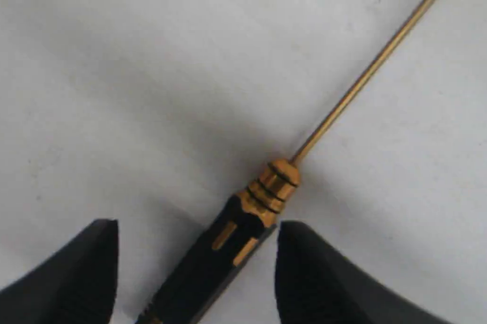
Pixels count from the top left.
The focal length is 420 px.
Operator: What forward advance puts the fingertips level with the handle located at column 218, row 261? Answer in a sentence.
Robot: The approach-axis offset between the TCP and the handle located at column 218, row 261 is 0.017 m.
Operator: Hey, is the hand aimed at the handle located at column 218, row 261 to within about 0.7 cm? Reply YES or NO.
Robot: NO.
